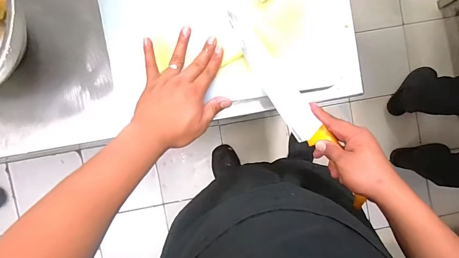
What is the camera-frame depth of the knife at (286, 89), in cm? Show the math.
Opposite edges: (228, 11), (326, 141)
Physical size across the line of sight: about 26.5 cm
Size in the image = sqrt((326 - 228)^2 + (141 - 11)^2) = 163 px
Focal length: about 320 px
Depth = focal length * physical size / size in the image = 320 * 26.5 / 163 = 52.0 cm
